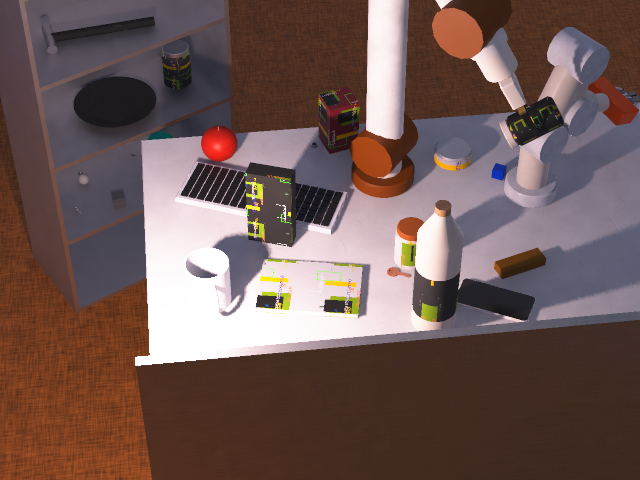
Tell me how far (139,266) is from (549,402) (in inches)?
74.92

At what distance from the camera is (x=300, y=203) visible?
290.4cm

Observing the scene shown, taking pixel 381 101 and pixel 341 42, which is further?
pixel 341 42

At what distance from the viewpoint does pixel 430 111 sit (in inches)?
183.98

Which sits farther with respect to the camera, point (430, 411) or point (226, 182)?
point (226, 182)

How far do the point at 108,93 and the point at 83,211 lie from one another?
0.351m

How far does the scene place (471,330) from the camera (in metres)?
2.333

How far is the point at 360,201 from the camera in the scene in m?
2.935

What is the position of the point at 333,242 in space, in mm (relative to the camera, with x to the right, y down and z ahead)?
(29, 5, 2841)

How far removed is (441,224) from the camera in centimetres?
247.3

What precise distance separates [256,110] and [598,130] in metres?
1.801

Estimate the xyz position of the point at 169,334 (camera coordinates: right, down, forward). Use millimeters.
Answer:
(-299, 188, 2650)

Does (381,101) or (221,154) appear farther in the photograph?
(221,154)

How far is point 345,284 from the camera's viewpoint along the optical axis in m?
2.733

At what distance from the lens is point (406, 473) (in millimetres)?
2585

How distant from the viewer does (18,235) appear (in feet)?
13.834

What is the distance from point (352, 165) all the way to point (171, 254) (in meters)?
0.461

